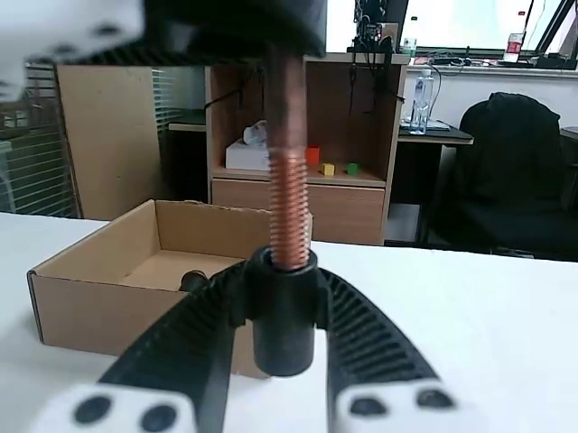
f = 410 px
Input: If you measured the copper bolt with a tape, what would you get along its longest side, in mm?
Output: 60
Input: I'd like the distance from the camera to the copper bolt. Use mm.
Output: 111
